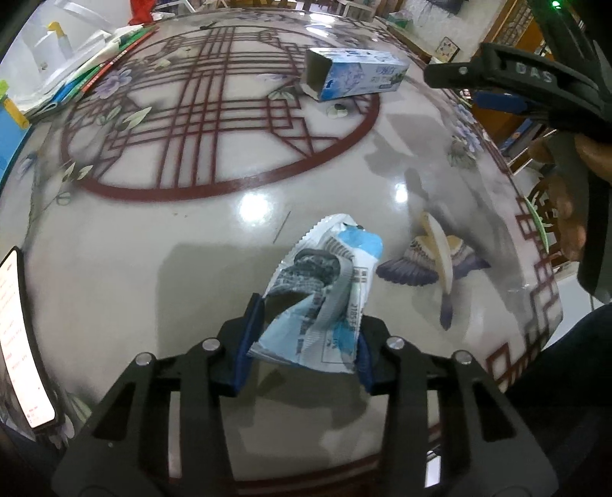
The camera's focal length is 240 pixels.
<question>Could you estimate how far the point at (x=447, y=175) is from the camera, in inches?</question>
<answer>about 8.3 in</answer>
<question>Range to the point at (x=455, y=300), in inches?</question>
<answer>about 6.0 in</answer>
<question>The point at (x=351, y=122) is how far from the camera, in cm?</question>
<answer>about 20.9 cm</answer>
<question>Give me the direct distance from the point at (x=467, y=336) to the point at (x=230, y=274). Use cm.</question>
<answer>about 18.2 cm</answer>
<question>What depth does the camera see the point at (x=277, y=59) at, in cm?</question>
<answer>about 24.7 cm</answer>
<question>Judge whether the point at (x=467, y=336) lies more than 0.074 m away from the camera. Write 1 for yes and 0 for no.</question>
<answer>1</answer>
